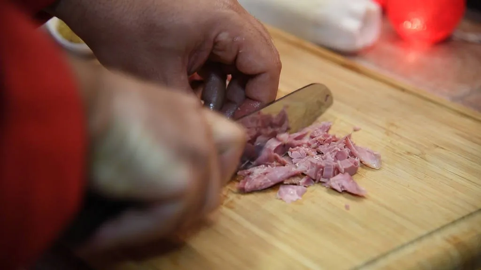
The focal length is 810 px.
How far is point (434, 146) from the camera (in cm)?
71.6
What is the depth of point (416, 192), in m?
0.648
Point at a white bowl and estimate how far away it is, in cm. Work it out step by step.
Position in the image: (64, 41)
Endpoints: (45, 22), (92, 55)
Apparent size = sqrt((92 - 45)^2 + (55 - 22)^2) = 57 px
True size: about 5.9 cm
Depth = focal length * true size / apparent size = 810 * 5.9 / 57 = 83.8 cm
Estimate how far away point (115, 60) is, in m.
0.674
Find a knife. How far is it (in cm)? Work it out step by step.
Position in the image: (298, 120)
Endpoints: (59, 239), (328, 89)
Apparent size = sqrt((328 - 59)^2 + (239 - 89)^2) = 308 px
True size: about 26.2 cm
Depth = focal length * true size / apparent size = 810 * 26.2 / 308 = 68.9 cm
